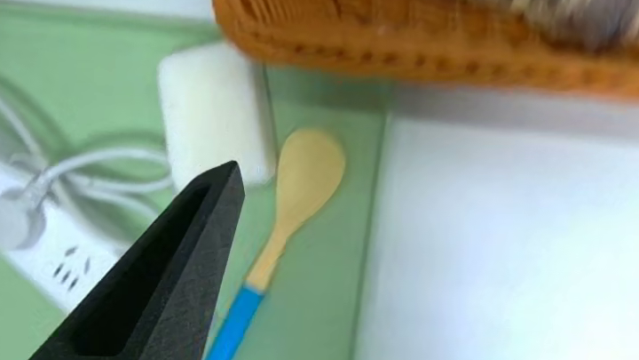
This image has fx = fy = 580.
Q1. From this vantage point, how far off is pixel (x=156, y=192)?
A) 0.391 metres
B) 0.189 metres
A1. A

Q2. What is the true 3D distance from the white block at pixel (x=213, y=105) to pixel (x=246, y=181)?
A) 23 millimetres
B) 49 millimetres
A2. B

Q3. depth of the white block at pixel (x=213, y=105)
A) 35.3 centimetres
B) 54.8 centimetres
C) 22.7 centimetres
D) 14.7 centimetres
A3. A

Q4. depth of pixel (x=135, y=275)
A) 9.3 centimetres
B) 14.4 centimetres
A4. A

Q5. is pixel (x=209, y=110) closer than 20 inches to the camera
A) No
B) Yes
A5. B

